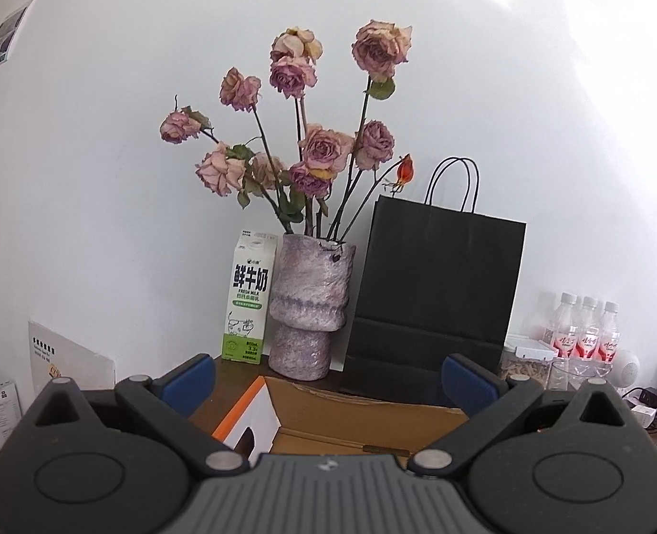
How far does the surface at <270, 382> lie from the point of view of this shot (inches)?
about 15.5 inches

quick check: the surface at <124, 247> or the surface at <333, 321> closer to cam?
the surface at <333, 321>

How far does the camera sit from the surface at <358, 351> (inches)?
about 21.9 inches

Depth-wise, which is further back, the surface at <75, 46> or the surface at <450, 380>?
the surface at <75, 46>

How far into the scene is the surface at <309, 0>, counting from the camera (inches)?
about 25.6 inches

